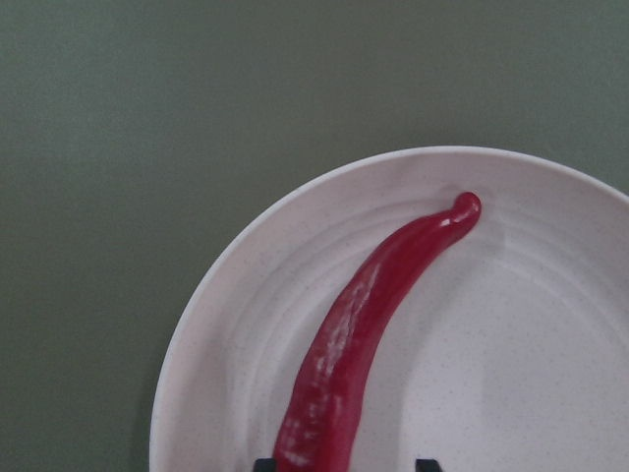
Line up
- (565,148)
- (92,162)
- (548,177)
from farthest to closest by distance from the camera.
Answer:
(92,162)
(565,148)
(548,177)

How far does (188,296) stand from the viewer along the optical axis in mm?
207

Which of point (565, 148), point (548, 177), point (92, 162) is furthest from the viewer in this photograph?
point (92, 162)

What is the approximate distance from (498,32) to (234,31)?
125 millimetres

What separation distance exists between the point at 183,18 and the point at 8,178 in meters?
0.118

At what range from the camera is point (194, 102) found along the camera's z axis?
0.725ft

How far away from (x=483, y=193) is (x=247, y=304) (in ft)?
0.346

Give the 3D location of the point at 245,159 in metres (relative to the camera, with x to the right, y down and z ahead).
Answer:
(-0.033, -0.037, 0.215)

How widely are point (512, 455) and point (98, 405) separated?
175 millimetres

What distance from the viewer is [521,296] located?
0.609 ft

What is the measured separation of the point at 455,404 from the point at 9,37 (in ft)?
0.928

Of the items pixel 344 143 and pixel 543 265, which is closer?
pixel 543 265

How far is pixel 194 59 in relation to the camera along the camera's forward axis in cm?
22.4

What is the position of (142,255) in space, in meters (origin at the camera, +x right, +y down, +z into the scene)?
(-0.080, 0.008, 0.213)

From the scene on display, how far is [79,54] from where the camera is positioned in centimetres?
23.3

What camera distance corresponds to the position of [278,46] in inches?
8.69

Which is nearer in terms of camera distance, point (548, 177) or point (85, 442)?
point (548, 177)

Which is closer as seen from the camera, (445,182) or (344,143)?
(445,182)

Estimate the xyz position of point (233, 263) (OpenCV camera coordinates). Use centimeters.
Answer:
(-3.1, 0.9, 17.6)

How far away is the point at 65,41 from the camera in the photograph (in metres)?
0.235

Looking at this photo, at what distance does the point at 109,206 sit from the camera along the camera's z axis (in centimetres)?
21.9

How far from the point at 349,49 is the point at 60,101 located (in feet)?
0.483

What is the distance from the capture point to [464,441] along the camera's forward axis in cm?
17.9
